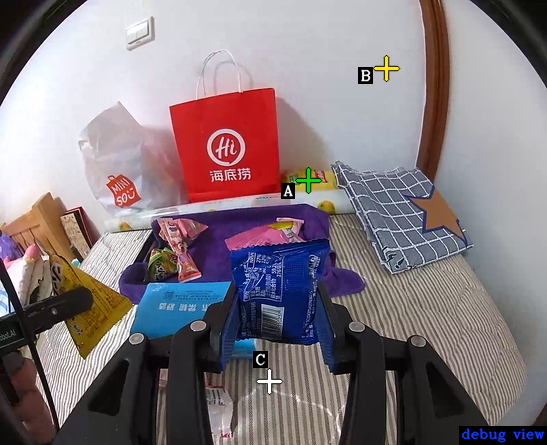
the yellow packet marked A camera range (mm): 505
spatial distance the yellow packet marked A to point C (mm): 436
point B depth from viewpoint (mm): 372
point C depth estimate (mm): 195
